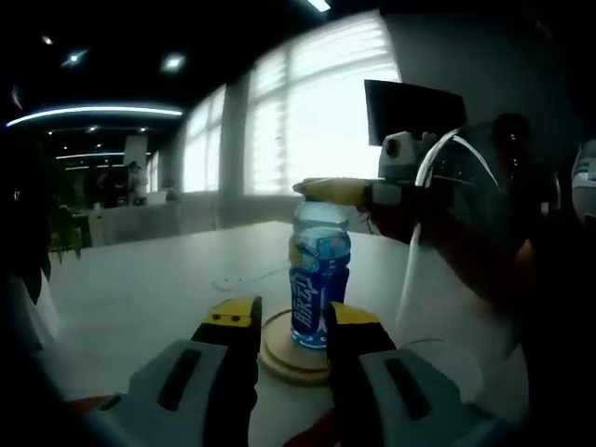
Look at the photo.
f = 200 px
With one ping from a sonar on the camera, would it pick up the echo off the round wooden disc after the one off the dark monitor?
no

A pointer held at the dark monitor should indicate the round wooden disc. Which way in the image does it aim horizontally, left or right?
left

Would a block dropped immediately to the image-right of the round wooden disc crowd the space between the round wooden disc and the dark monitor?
yes

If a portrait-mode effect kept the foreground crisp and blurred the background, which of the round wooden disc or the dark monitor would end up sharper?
the round wooden disc

